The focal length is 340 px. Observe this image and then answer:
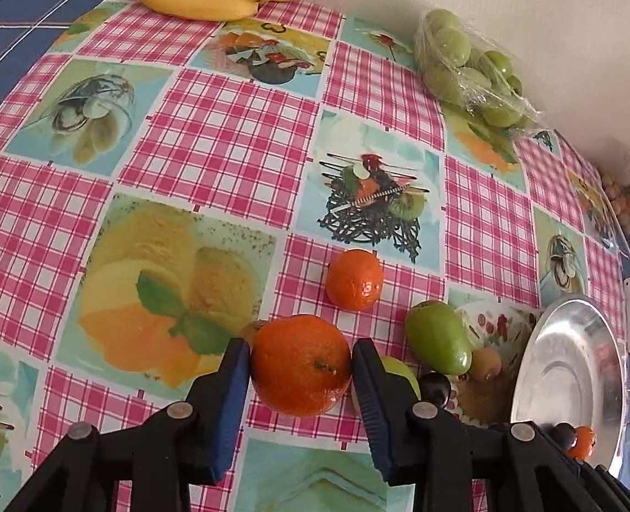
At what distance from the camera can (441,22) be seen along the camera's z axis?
28.5 cm

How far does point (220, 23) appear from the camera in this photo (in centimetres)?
28.2

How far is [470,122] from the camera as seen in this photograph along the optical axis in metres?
0.33

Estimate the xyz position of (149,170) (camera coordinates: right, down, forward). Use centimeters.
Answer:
(-11.2, -5.9, 20.5)

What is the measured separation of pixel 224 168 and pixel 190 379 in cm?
14.0

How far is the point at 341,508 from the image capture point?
0.539ft

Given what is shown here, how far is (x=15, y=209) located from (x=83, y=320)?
10.3 centimetres

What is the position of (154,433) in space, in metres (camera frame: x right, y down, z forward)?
(-0.036, 0.041, 0.063)

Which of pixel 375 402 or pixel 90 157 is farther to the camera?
pixel 90 157

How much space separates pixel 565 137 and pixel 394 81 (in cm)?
34.6

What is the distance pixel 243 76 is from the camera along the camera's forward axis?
10.04 inches

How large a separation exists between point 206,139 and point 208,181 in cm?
3.7

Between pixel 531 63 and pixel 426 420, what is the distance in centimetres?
50.4

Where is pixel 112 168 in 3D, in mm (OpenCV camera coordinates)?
(-139, -61, 196)

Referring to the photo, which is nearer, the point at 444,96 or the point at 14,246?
the point at 14,246

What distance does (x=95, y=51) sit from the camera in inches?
8.86

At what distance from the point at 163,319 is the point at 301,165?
5.63 inches

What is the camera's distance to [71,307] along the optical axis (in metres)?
0.16

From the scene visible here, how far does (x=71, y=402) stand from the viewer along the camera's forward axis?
0.465 feet

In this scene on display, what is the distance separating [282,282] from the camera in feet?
0.68

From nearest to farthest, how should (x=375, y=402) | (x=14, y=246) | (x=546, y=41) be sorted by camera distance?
(x=375, y=402)
(x=14, y=246)
(x=546, y=41)

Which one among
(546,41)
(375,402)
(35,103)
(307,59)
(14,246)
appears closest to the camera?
(375,402)

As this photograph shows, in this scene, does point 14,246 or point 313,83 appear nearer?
point 14,246
